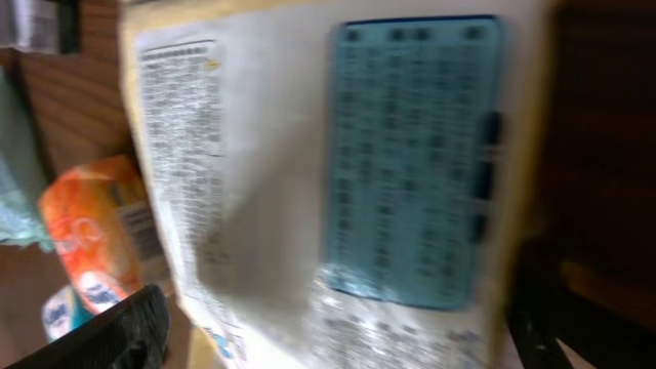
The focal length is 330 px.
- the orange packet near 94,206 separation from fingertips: 12.5 centimeters.
